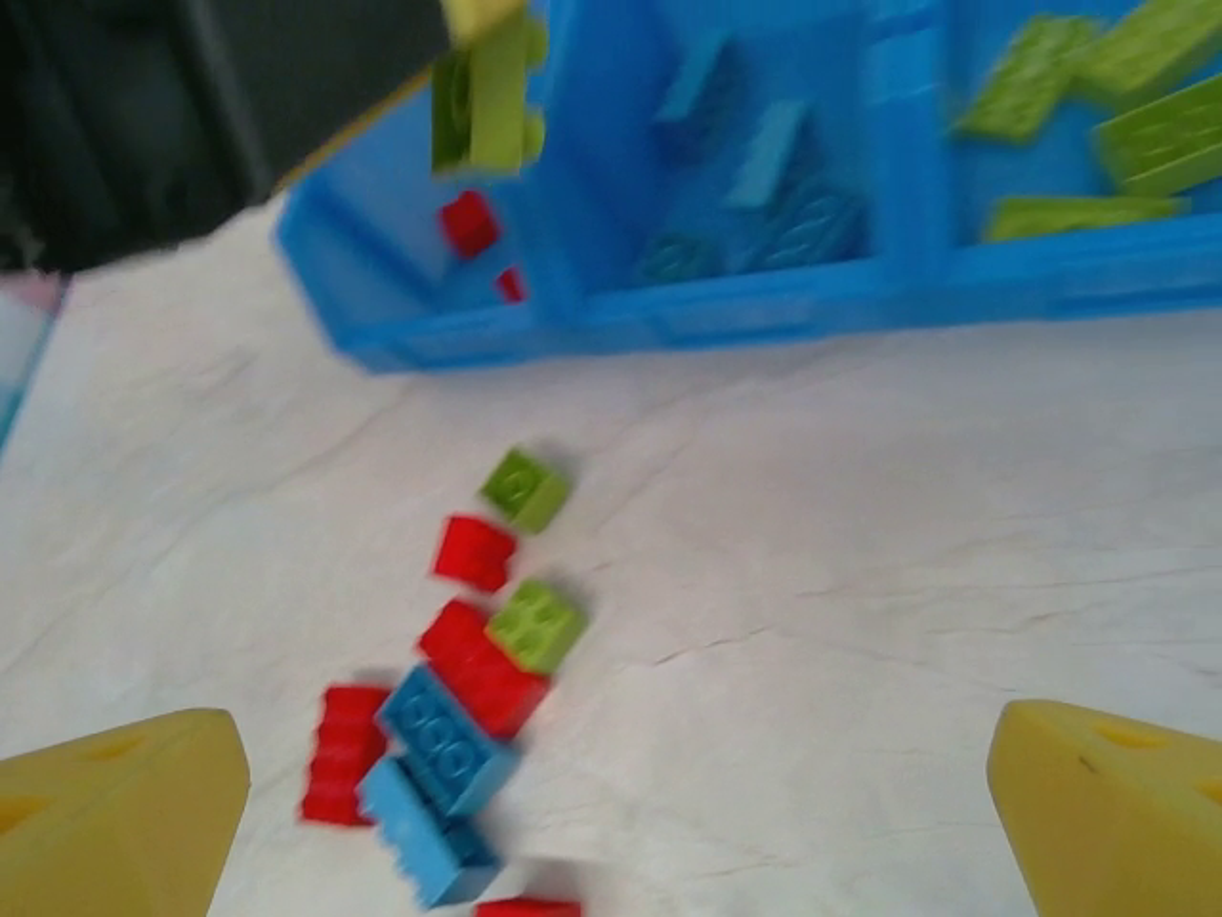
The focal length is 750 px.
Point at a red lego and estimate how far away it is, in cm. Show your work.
Pixel: (482, 677)
Edge pixels: (454, 696), (502, 649)
Size in the image = √((502 - 454)² + (696 - 649)²) = 67 px
True size ≈ 3.0 cm
Depth = focal length · true size / size in the image = 750 · 3.0 / 67 = 33.6 cm
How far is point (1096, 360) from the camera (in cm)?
28.9
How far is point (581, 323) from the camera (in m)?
0.345
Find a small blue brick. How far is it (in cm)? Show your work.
Pixel: (461, 765)
Edge pixels: (413, 773), (469, 716)
Size in the image = √((469 - 413)² + (773 - 716)²) = 80 px
True size ≈ 3.5 cm
Depth = focal length · true size / size in the image = 750 · 3.5 / 80 = 32.8 cm
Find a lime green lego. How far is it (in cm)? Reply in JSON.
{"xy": [1033, 75], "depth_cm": 33.4}
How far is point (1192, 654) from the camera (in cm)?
24.1
